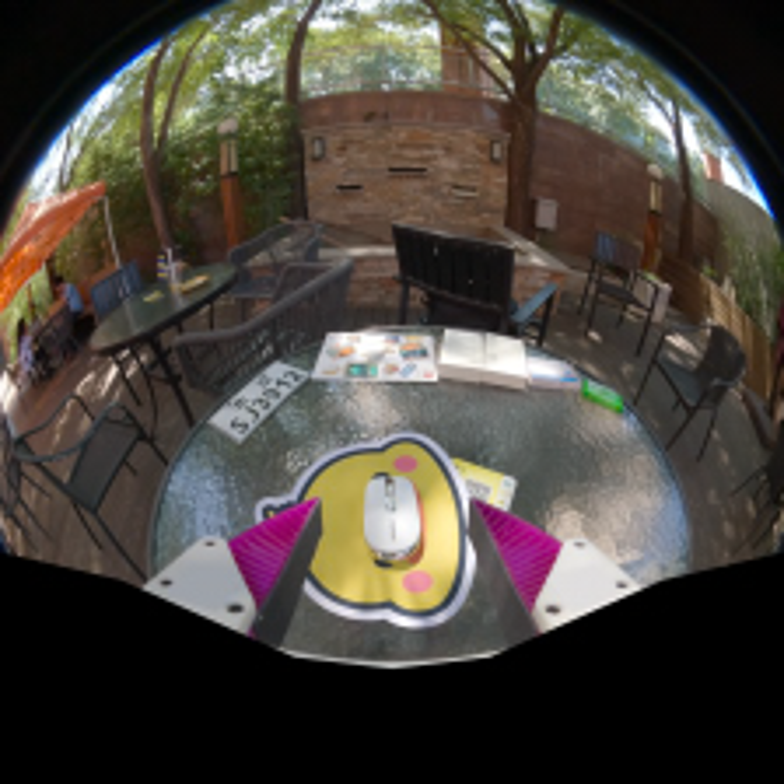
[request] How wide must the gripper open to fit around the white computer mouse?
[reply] 2.1 inches
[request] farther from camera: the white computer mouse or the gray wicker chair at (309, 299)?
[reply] the gray wicker chair
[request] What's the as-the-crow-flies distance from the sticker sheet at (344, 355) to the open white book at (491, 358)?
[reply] 10.4 inches
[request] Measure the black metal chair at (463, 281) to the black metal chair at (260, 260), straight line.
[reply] 69.6 inches
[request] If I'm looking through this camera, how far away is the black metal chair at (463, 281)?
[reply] 38.0 inches
